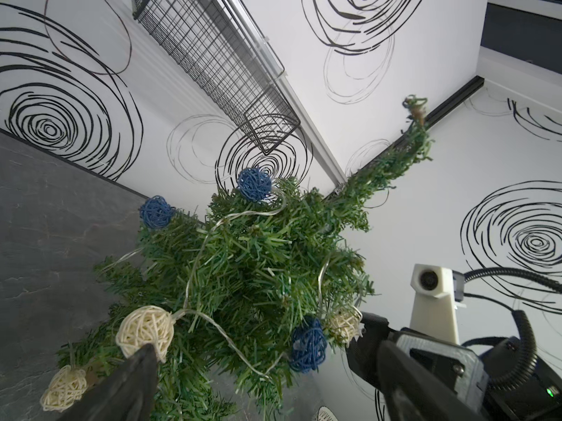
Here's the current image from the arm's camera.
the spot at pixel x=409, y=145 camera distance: 19.0 centimeters
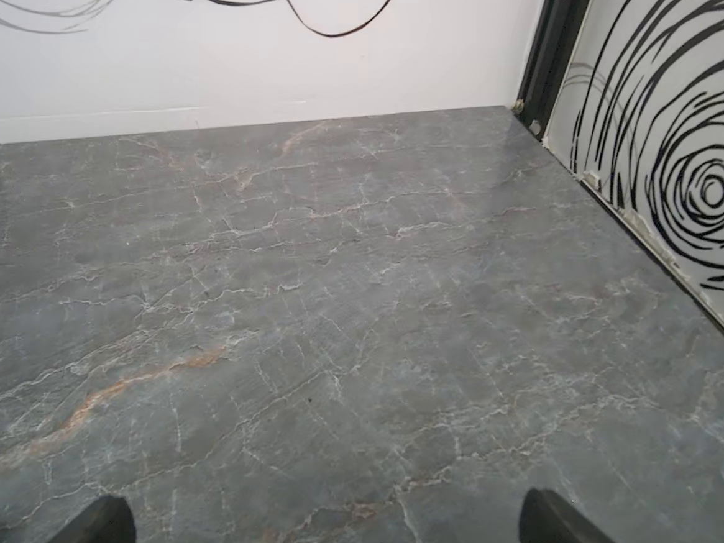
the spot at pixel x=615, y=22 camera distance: 38.8 centimeters
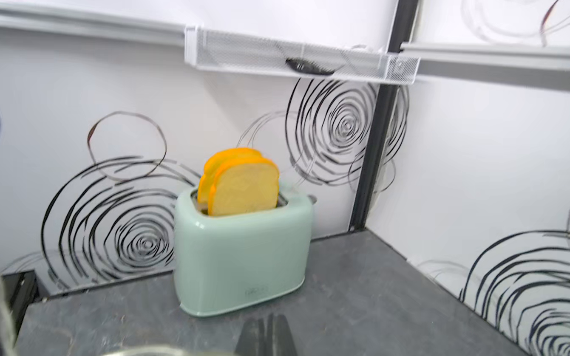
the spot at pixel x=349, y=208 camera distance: 80.7 centimeters
